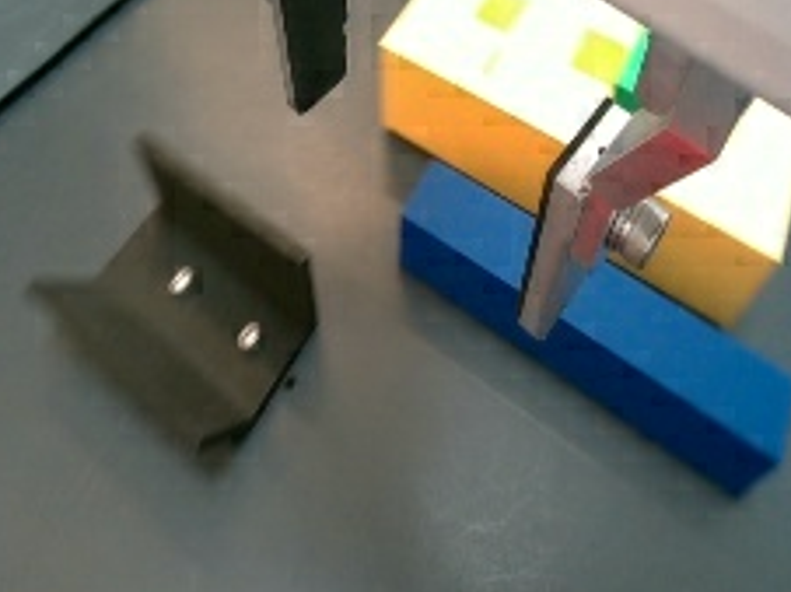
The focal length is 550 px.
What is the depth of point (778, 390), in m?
0.25
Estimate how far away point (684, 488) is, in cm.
27.1
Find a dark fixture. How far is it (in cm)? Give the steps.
Position in the image: (180, 303)
Opposite edges: (118, 253), (286, 380)
Span in the image = √((286 - 118)² + (380 - 253)²) = 211 px
Physical span ≈ 12.1 cm
Distance = focal length × physical span / span in the image = 550 × 12.1 / 211 = 31.5 cm
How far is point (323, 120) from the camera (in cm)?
37.6
